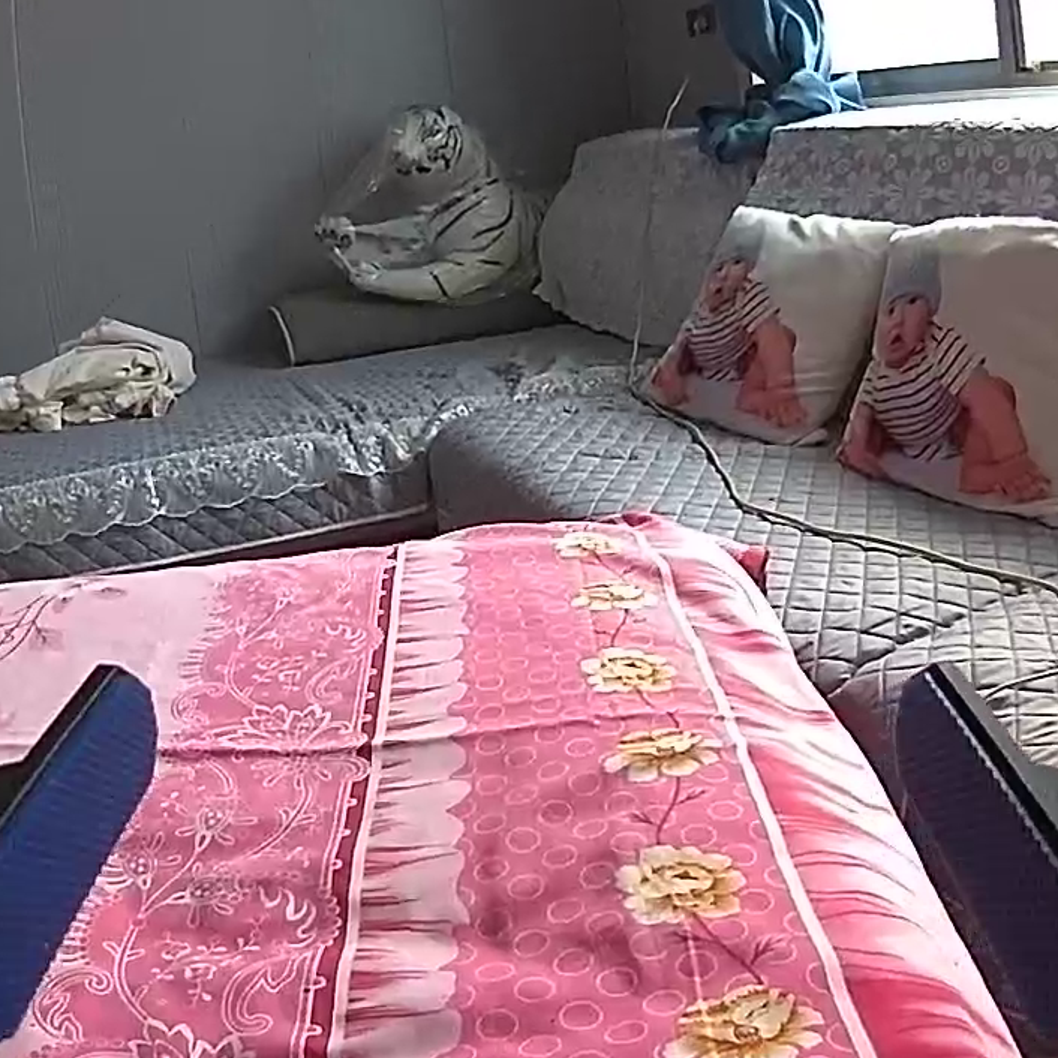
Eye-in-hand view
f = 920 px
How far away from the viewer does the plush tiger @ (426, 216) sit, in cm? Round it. 230
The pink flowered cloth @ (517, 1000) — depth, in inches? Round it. 11
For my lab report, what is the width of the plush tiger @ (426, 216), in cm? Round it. 49
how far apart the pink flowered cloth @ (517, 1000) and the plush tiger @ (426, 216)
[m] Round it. 2.15
